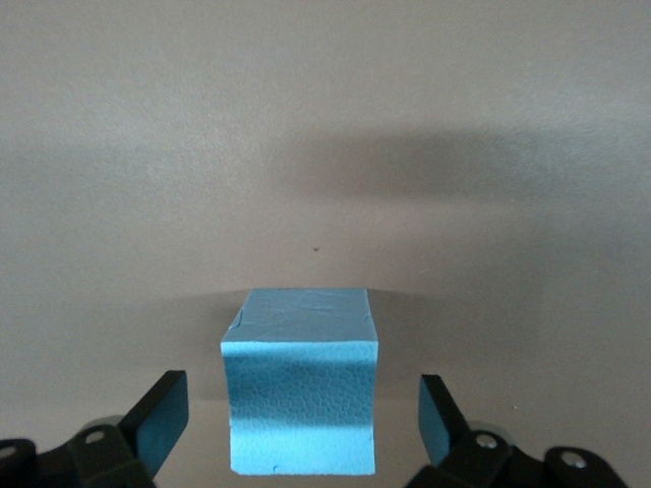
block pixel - x=301, y=407
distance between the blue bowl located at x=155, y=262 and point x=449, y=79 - No blue bowl in this image
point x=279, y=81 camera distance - 0.18 m
